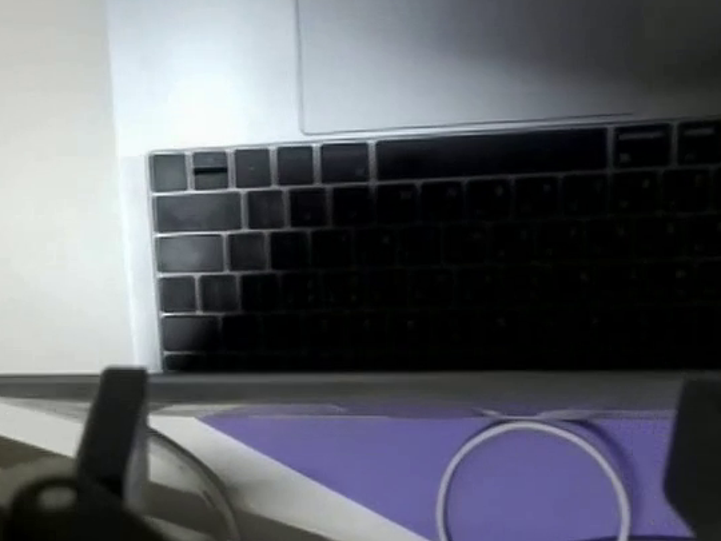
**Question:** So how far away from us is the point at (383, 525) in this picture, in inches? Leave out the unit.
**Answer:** 18.2

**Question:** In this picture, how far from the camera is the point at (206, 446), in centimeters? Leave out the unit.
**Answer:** 46.4

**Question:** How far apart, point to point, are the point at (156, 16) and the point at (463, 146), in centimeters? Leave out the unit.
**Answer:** 14.4

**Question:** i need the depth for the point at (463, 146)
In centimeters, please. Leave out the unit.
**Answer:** 41.8

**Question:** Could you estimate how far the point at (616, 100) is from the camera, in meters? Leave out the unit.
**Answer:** 0.410

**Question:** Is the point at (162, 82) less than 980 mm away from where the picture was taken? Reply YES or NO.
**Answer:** YES

